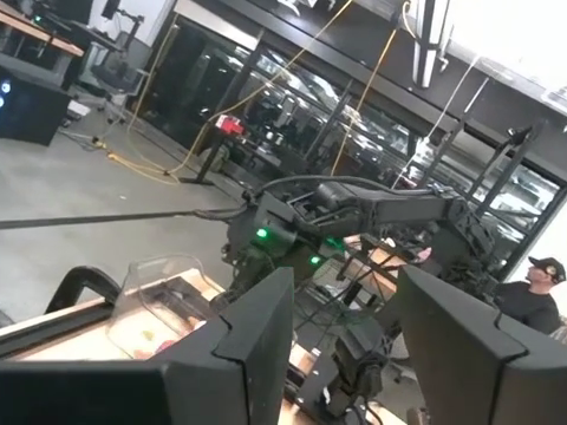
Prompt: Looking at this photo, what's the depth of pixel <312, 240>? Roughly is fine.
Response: ~48 centimetres.

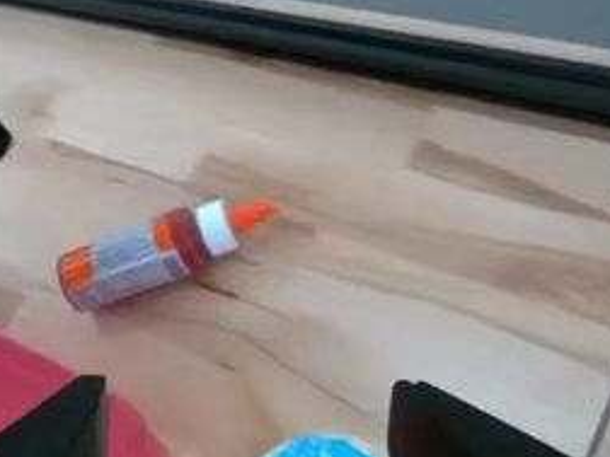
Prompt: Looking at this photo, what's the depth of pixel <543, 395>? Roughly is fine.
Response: ~35 centimetres.

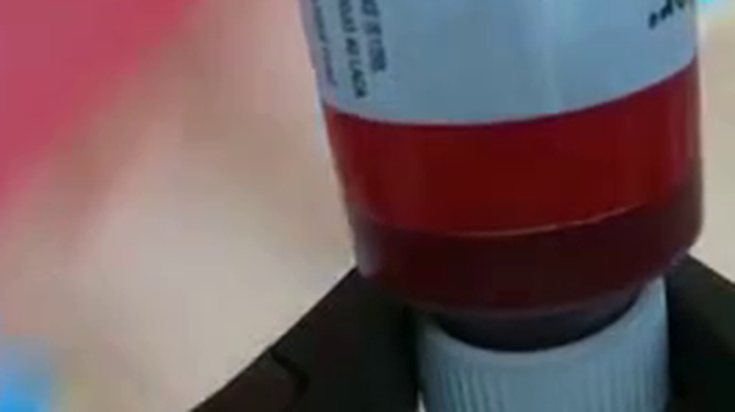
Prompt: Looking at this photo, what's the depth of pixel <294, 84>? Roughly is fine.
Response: ~28 centimetres.

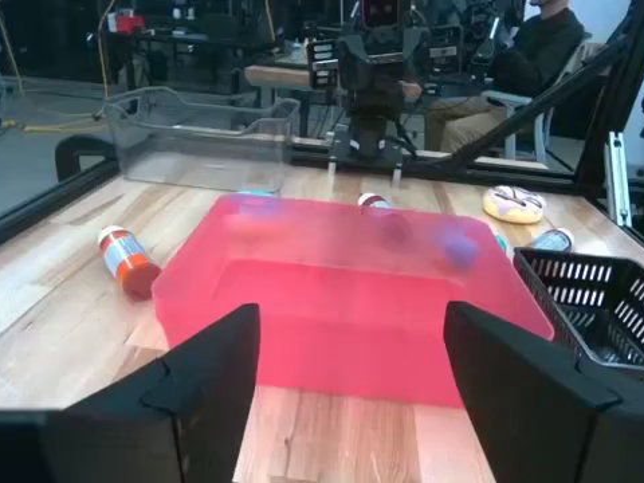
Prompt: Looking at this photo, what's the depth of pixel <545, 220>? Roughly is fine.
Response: ~61 centimetres.

